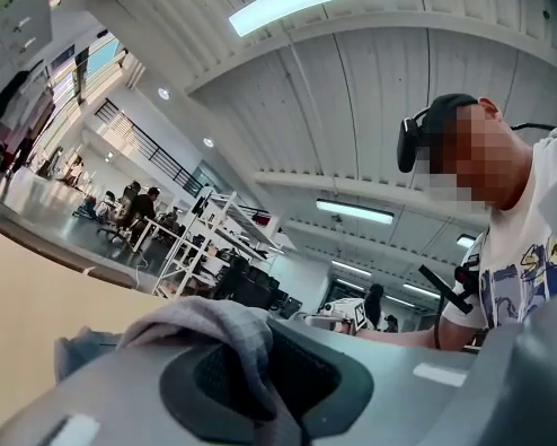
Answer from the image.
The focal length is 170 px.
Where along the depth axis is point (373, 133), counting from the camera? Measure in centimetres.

166.9 centimetres

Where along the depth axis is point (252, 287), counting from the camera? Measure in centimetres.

186.7 centimetres

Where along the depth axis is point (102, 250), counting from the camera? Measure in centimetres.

168.3 centimetres

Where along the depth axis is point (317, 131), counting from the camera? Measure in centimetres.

200.3 centimetres

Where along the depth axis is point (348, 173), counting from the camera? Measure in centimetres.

239.5 centimetres

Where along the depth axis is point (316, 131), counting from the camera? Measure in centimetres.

200.9 centimetres

